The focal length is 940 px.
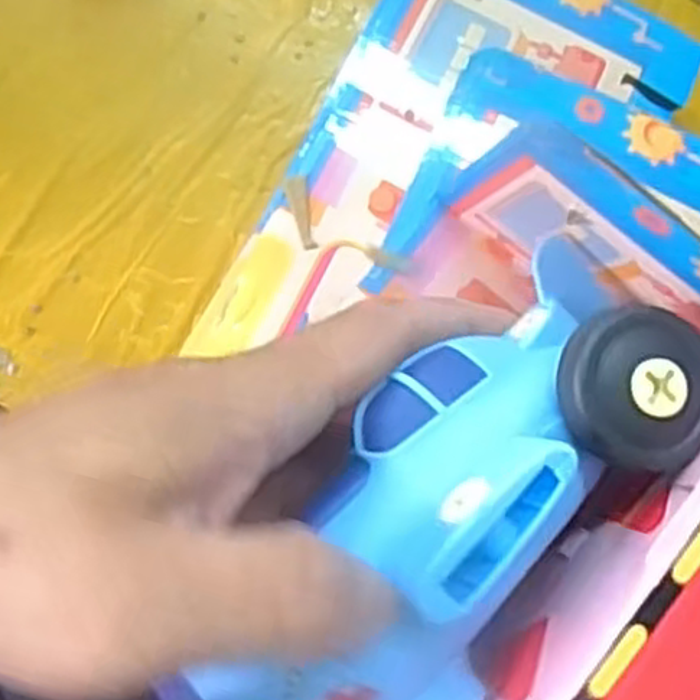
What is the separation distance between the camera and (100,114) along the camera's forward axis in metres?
0.346

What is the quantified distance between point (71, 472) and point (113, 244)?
0.172m

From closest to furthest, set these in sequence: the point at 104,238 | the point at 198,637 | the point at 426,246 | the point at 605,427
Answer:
the point at 198,637 < the point at 605,427 < the point at 426,246 < the point at 104,238

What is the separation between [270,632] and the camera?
0.175 meters

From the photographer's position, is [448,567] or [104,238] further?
[104,238]

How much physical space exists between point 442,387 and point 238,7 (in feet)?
0.659

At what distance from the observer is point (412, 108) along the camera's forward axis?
32.5cm

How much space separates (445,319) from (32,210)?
0.178 meters

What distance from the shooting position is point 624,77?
1.098ft

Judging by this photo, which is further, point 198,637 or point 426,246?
point 426,246

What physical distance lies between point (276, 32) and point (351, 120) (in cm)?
6.3

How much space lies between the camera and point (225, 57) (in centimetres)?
35.3

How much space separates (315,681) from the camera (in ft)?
0.679

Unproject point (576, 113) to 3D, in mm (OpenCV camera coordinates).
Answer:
(73, -77, 309)

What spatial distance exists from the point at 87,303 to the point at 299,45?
129mm

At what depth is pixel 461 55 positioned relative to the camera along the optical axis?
328mm

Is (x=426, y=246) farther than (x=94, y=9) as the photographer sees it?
No

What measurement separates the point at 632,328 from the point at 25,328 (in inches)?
8.49

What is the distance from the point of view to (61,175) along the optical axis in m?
0.342

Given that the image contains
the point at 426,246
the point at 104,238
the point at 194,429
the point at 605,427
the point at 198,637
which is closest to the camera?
the point at 198,637

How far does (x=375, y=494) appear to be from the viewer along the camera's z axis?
0.221 m

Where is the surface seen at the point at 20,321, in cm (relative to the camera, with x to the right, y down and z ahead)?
(-12.1, -1.0, 33.8)

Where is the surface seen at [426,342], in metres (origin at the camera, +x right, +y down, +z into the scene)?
(0.018, -0.002, 0.238)
